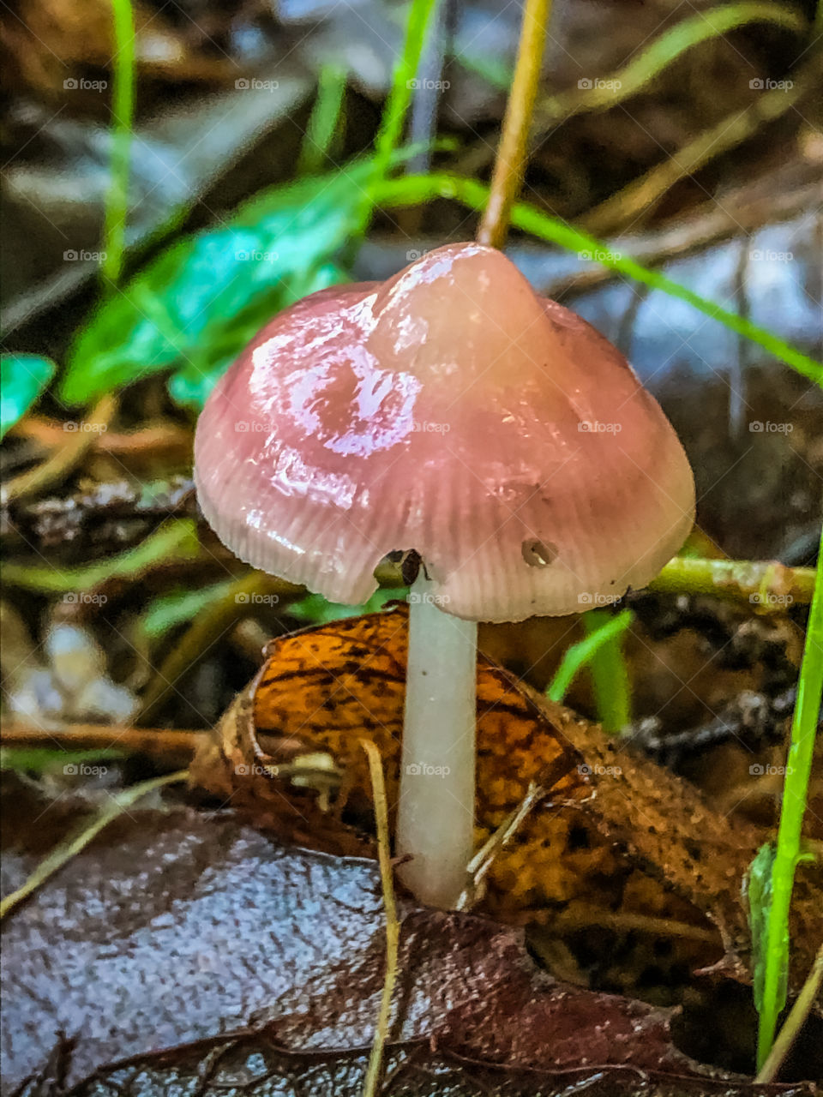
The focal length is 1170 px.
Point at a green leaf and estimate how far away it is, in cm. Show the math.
Pixel: (216, 289)
Endpoints: (63, 398), (370, 170)
Apparent size = sqrt((370 - 63)^2 + (398 - 170)^2) = 382 px
Actual size: about 4.0 cm
Depth = focal length * actual size / apparent size = 1170 * 4.0 / 382 = 12.3 cm
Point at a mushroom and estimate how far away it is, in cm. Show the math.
Pixel: (441, 485)
Endpoints: (414, 266), (458, 896)
Apparent size = sqrt((458 - 414)^2 + (896 - 266)^2) = 632 px
Actual size: about 4.4 cm
Depth = focal length * actual size / apparent size = 1170 * 4.4 / 632 = 8.1 cm
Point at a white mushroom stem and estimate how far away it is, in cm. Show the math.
Pixel: (437, 752)
Endpoints: (430, 584), (437, 903)
Apparent size = sqrt((437 - 430)^2 + (903 - 584)^2) = 319 px
Actual size: about 2.5 cm
Depth = focal length * actual size / apparent size = 1170 * 2.5 / 319 = 9.2 cm
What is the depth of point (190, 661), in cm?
11.7
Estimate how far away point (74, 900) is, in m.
0.089
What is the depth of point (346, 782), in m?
0.096
